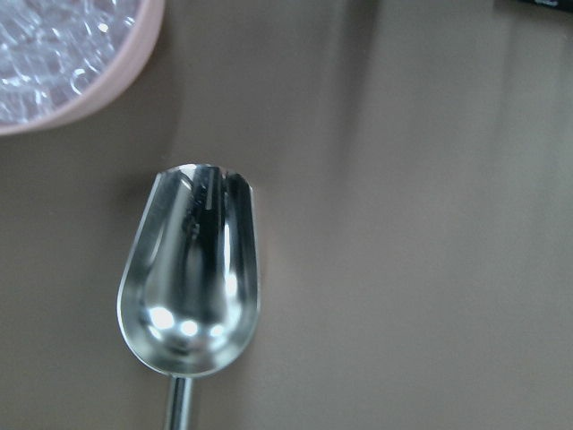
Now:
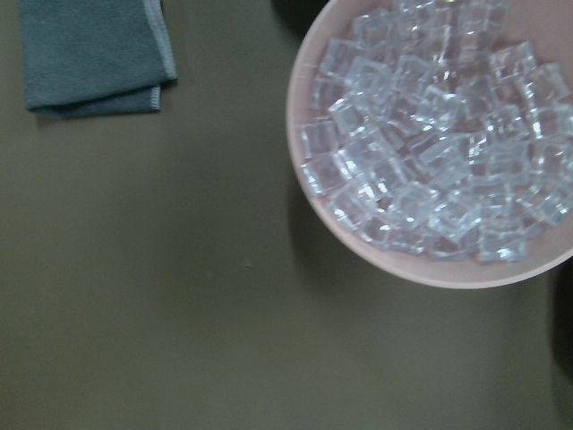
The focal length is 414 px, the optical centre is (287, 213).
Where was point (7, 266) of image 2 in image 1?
out of view
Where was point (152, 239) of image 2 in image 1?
out of view
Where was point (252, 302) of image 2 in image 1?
out of view
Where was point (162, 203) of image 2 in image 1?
out of view
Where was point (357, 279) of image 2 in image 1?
out of view
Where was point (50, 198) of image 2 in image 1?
out of view
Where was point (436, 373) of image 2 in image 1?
[24, 257]
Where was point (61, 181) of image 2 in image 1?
out of view
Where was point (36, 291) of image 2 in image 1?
out of view
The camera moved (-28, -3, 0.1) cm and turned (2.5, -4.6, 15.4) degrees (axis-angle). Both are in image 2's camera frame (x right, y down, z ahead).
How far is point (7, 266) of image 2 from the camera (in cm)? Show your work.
Match in image 1: out of view, so can't triangulate
Depth ≈ 36.4 cm
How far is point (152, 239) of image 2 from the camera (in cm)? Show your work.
Match in image 1: out of view, so can't triangulate
Depth ≈ 35.0 cm
